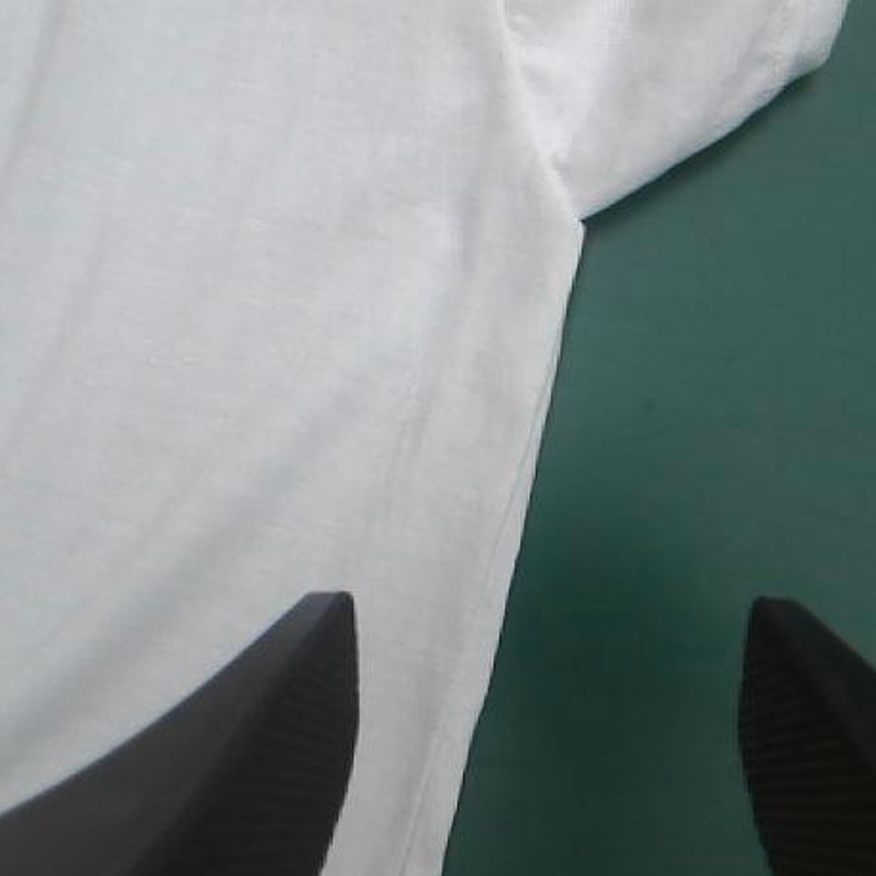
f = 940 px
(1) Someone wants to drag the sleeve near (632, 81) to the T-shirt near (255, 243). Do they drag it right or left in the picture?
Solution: Left
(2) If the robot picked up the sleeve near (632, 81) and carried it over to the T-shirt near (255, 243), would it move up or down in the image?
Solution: Down
